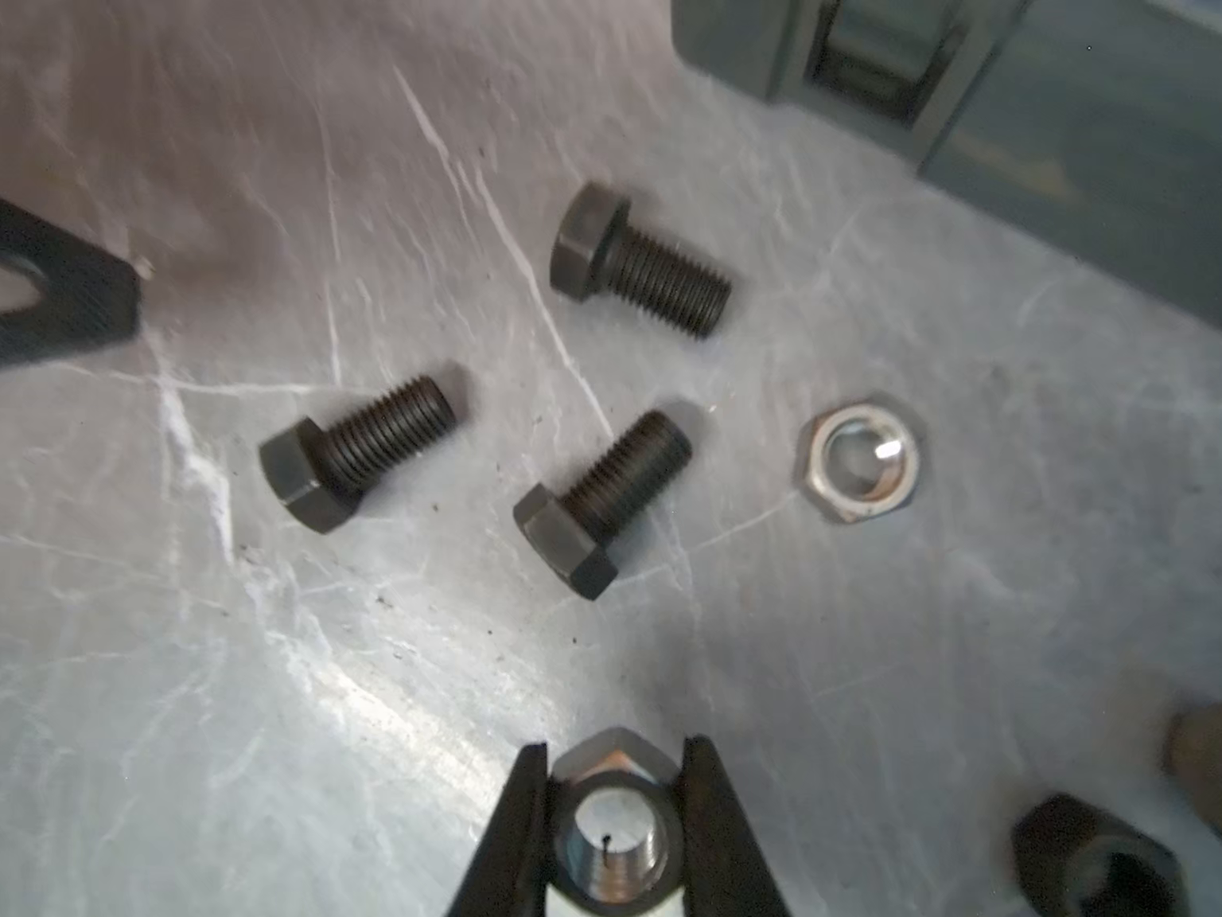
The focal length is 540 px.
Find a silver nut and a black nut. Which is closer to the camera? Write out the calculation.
Silver nut: pixel (864, 435), depth ≈ 12.9 cm
Black nut: pixel (1103, 880), depth ≈ 10.8 cm
Depths: 10.8 < 12.9
Answer: black nut
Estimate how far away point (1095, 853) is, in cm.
10.4
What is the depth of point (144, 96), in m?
0.162
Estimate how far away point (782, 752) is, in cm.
12.4
